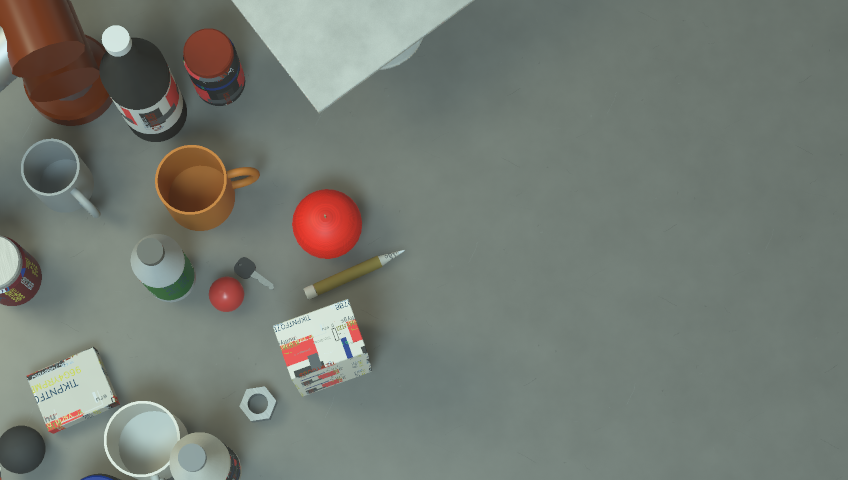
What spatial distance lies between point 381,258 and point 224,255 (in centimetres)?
19.3

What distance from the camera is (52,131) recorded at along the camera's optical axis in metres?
2.263

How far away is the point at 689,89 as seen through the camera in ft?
7.449

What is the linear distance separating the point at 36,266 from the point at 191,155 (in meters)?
0.229

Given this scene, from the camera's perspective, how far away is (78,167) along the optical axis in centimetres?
215.7

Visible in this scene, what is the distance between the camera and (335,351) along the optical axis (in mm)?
2033

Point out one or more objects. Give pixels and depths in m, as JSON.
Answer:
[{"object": "bottle", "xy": [141, 86], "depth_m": 2.060}, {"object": "marker", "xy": [349, 274], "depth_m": 2.210}]

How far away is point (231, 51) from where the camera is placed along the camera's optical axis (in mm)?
2146

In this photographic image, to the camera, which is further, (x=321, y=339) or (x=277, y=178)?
(x=277, y=178)

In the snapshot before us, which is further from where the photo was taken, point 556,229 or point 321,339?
point 556,229

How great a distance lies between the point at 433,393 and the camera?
2.197 m

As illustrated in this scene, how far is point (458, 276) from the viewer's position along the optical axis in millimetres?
2225

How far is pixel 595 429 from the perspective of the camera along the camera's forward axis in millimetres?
2188

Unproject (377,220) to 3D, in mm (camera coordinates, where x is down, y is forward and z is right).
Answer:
(-24, 2239, -57)

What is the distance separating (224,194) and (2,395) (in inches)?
14.40

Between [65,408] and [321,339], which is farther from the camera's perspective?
[65,408]

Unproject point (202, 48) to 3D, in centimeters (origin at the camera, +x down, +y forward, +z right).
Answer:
(-22.5, 214.7, -26.1)

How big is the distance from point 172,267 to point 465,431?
40.3 centimetres
